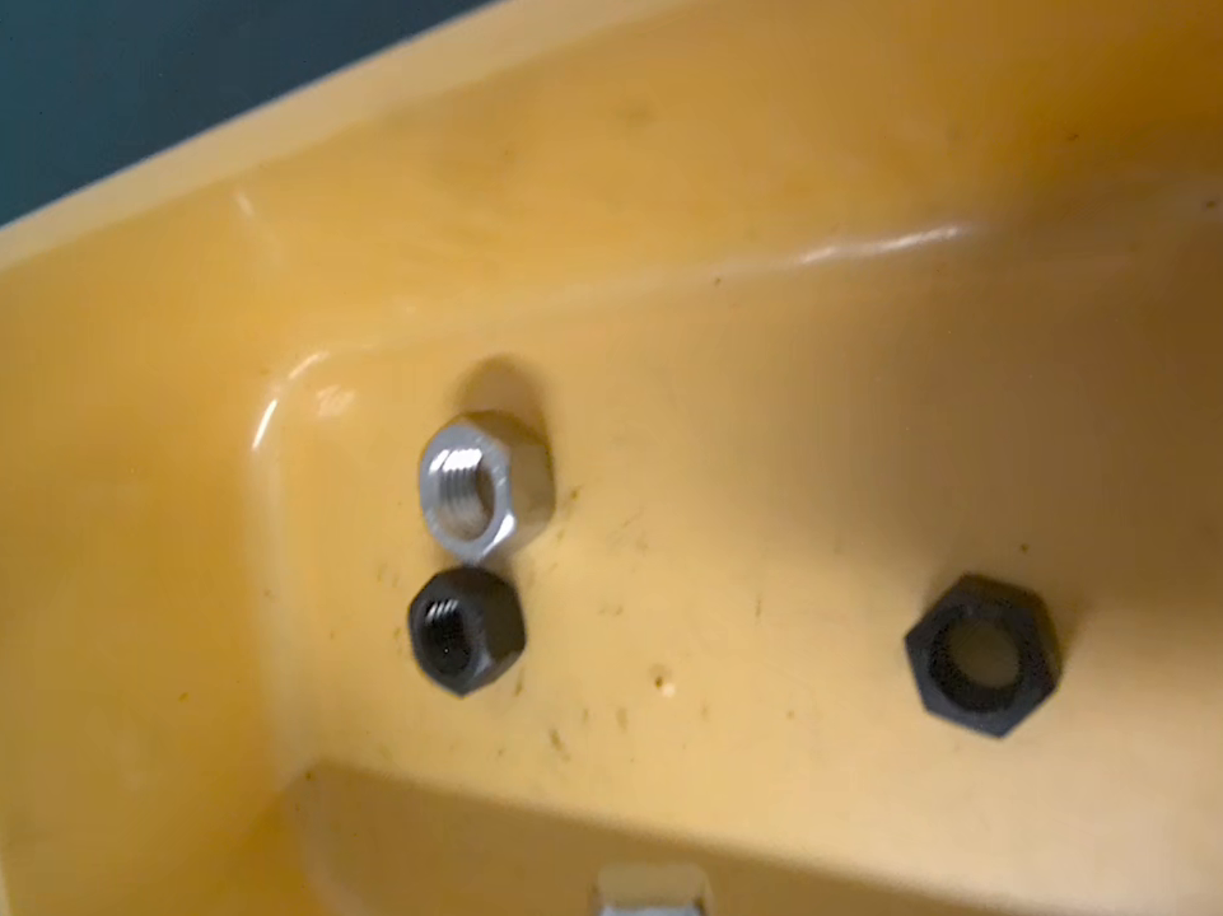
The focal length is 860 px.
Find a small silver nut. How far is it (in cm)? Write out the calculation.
Location: (482, 466)
Edges: (453, 421), (516, 548)
Apparent size = √((516 - 453)² + (548 - 421)²) = 142 px
True size ≈ 2.4 cm
Depth = focal length × true size / apparent size = 860 × 2.4 / 142 = 14.5 cm
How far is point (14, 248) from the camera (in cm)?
14.4
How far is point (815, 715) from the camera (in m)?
0.137
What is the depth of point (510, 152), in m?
0.109
